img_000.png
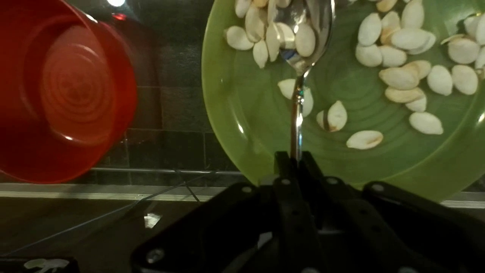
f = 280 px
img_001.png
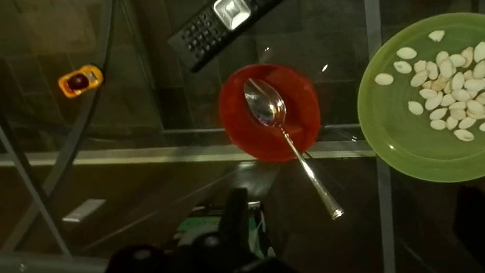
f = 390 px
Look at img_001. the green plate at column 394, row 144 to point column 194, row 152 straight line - 1127 mm
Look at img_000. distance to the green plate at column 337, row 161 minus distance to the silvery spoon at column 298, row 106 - 32 mm
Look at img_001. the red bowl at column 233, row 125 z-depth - 495 mm
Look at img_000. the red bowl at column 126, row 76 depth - 177 mm
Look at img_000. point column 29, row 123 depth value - 210 mm
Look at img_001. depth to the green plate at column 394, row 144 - 446 mm
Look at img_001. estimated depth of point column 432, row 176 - 424 mm
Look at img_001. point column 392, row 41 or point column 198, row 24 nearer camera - point column 392, row 41
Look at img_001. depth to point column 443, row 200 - 865 mm
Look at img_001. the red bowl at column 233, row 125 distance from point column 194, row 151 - 1034 mm
